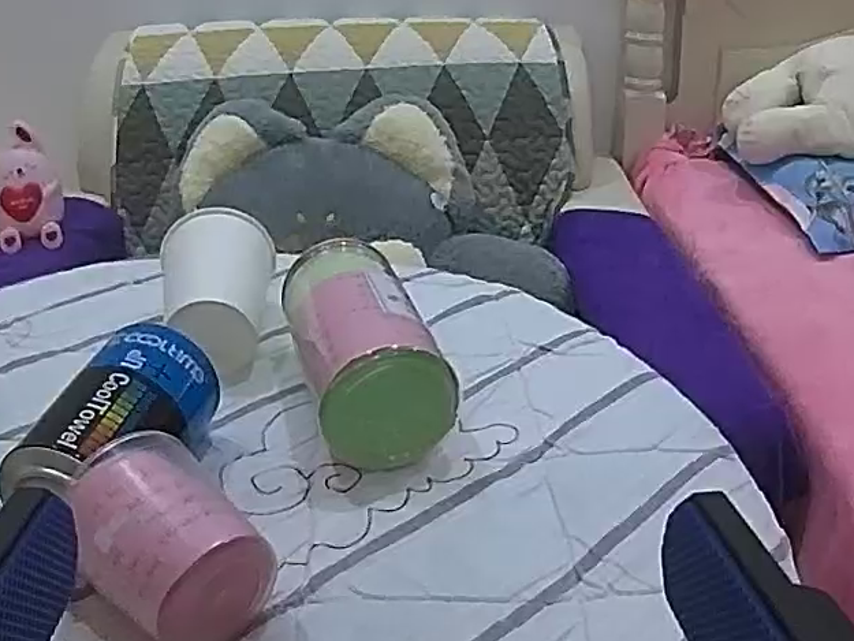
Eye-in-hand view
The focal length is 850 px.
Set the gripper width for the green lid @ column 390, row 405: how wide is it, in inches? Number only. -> 2.5
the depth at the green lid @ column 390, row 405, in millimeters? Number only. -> 372
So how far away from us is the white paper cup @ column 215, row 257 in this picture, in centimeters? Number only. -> 48.0
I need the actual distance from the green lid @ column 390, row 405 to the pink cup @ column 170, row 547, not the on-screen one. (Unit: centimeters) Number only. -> 13.1
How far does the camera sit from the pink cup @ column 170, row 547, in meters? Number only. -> 0.272
